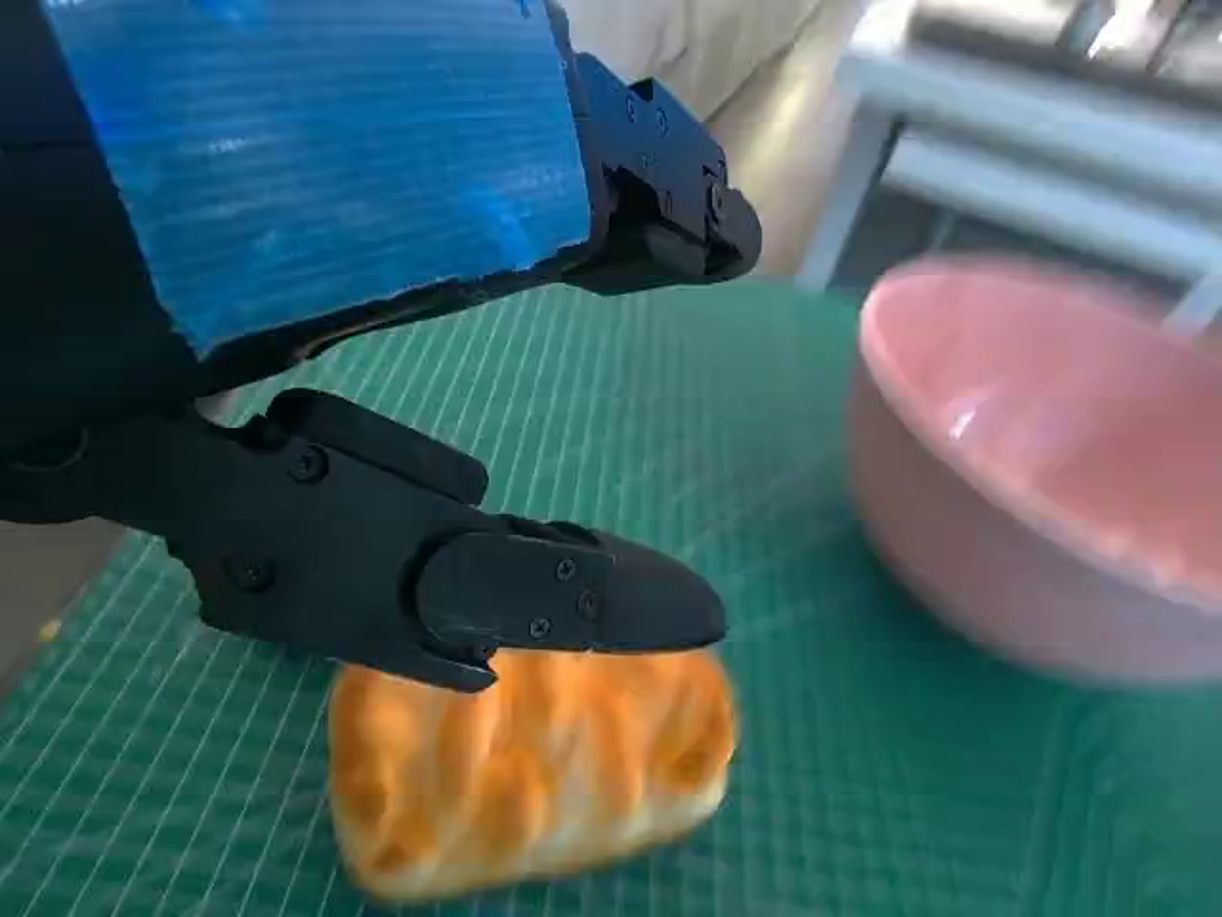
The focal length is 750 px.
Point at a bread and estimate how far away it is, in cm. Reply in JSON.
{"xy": [537, 767], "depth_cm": 18.2}
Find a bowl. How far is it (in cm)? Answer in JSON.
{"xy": [1051, 480], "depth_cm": 35.5}
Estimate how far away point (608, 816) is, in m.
0.182
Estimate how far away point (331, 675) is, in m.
0.234
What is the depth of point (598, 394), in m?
0.371
